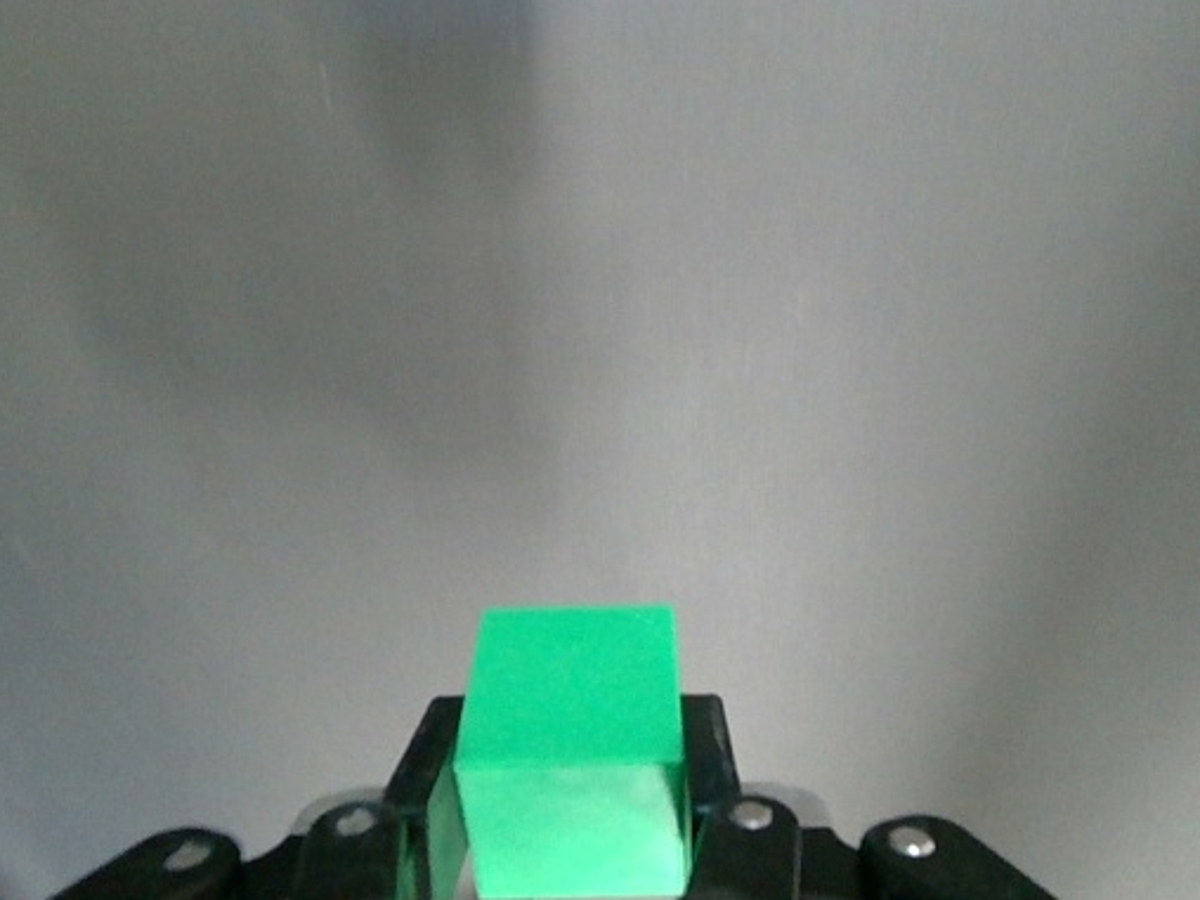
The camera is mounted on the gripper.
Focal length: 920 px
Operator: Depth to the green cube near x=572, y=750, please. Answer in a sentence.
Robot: The estimated depth of the green cube near x=572, y=750 from the camera is 13.7cm.
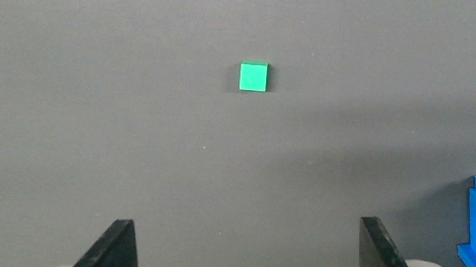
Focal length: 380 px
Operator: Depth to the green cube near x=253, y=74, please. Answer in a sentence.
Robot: The estimated depth of the green cube near x=253, y=74 from the camera is 53.9cm.
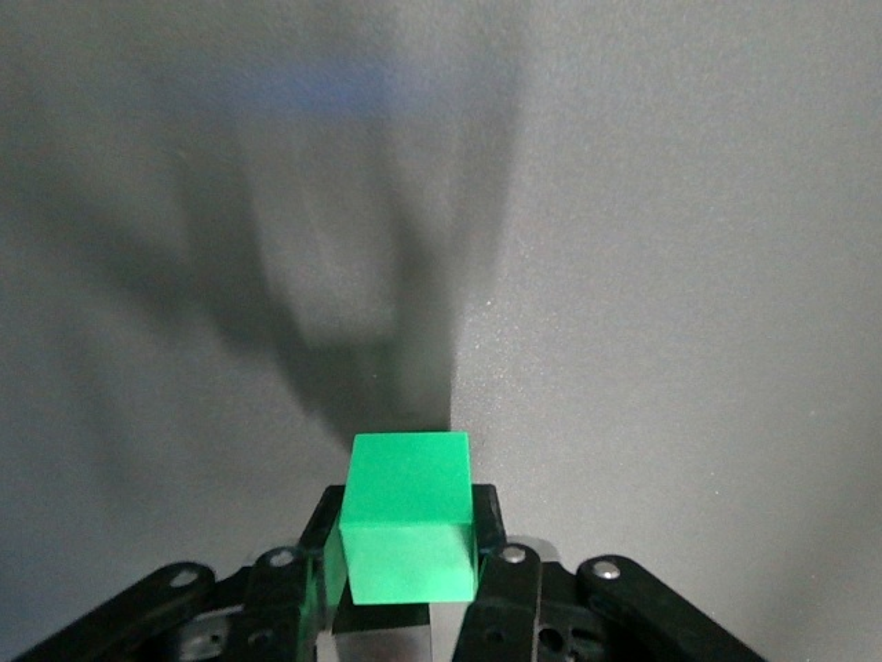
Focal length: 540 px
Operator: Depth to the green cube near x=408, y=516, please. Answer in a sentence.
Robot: The estimated depth of the green cube near x=408, y=516 from the camera is 13.9cm.
